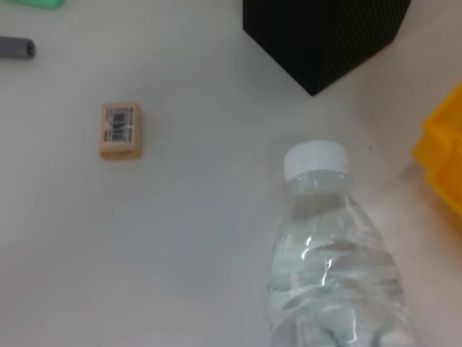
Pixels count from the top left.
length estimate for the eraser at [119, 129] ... 3.3cm
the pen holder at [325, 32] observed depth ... 22.6cm
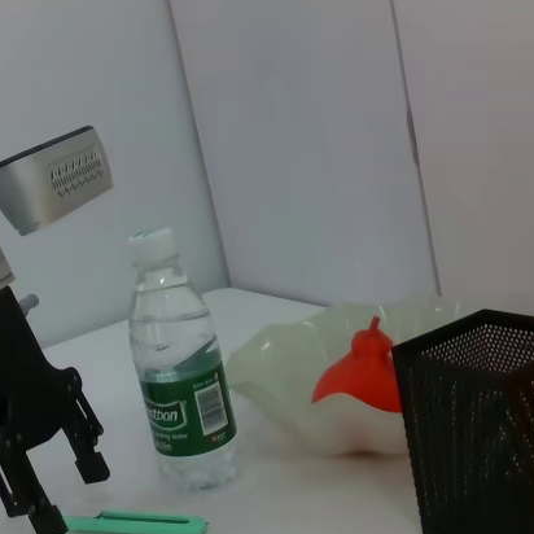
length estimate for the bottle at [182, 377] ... 17.7cm
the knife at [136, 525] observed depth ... 49.8cm
